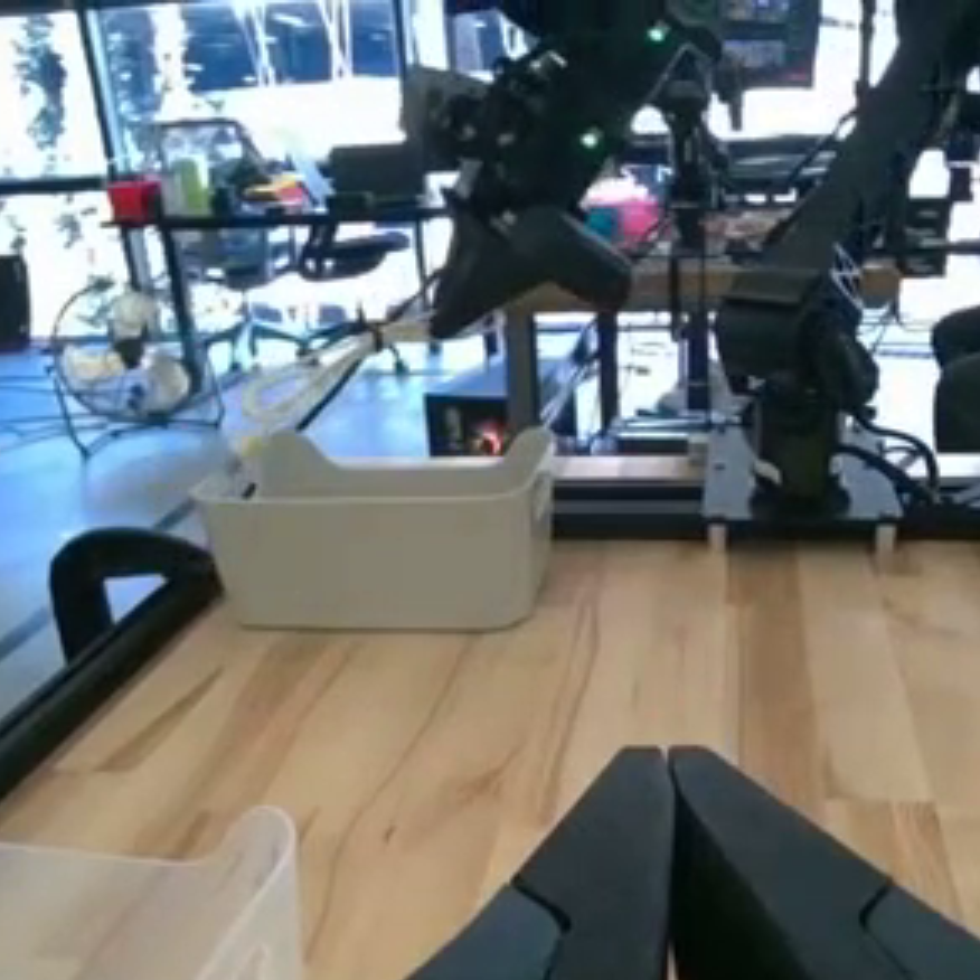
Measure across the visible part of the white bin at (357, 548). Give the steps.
Actual size ≈ 18.8 cm
Edges: (209, 530), (548, 530)
Size in pixels = 548 - 209 = 339 px
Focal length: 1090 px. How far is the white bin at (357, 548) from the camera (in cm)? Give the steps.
Distance from the camera = focal length · actual size / size in pixels = 1090 · 18.8 / 339 = 60.4 cm
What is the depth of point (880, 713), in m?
0.519
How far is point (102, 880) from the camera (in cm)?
36.0
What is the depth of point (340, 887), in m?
0.423
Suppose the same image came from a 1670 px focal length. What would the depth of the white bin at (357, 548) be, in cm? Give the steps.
Distance from the camera = focal length · actual size / size in pixels = 1670 · 18.8 / 339 = 92.6 cm
